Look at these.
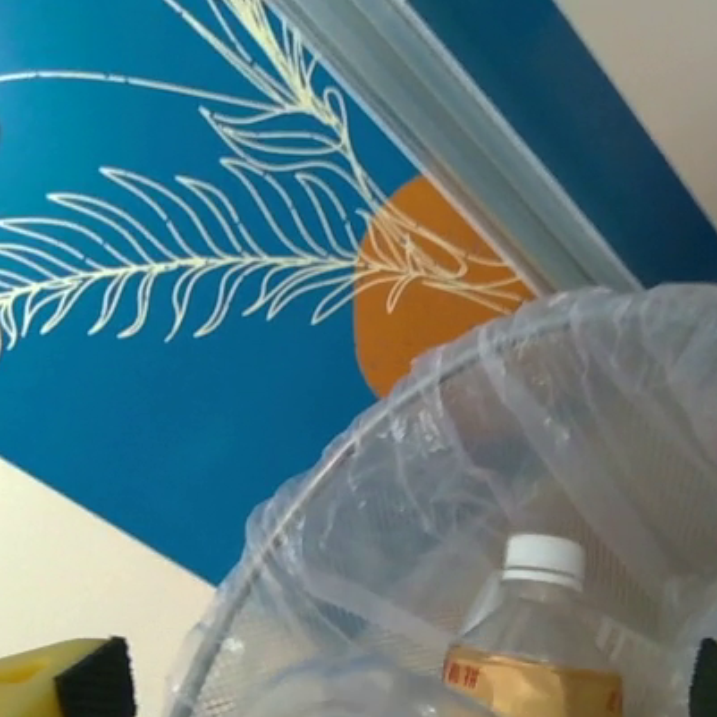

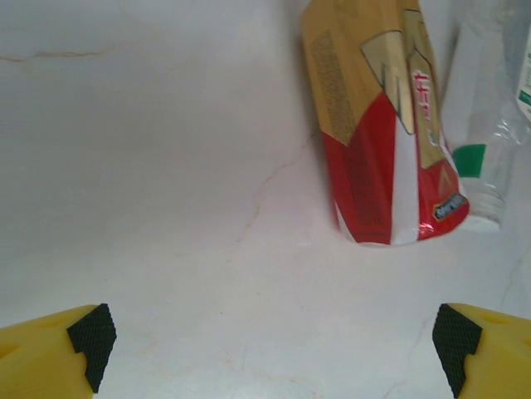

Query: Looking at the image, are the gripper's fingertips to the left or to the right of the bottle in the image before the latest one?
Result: left
